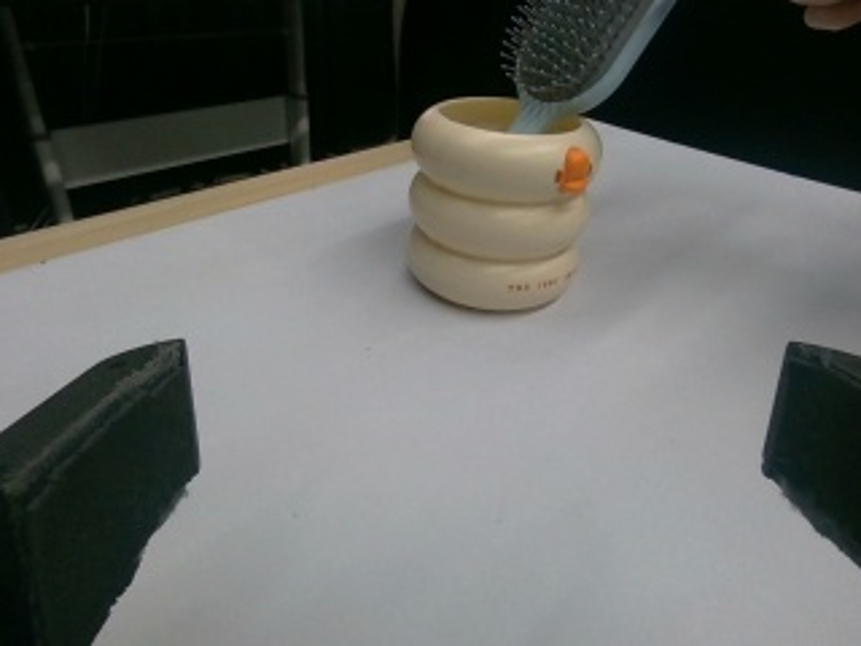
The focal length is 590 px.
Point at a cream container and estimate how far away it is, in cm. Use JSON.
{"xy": [496, 195], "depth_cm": 29.1}
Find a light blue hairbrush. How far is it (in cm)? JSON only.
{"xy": [577, 39], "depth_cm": 30.0}
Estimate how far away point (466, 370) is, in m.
0.29
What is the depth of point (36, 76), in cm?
141.0
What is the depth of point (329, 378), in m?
0.28
